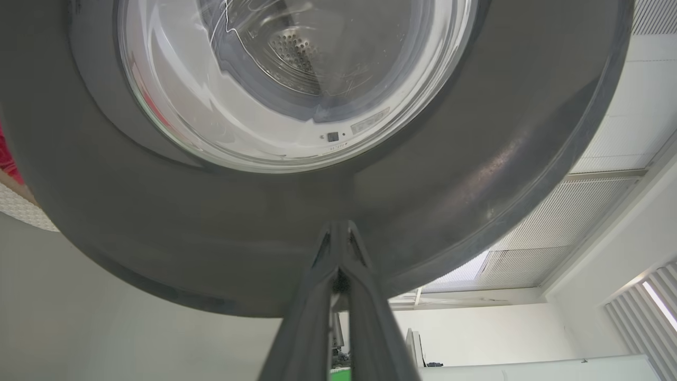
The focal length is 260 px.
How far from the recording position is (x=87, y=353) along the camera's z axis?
430 mm

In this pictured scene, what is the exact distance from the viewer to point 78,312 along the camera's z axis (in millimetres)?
428

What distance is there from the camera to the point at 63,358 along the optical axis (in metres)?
0.389

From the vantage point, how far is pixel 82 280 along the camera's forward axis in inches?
17.45
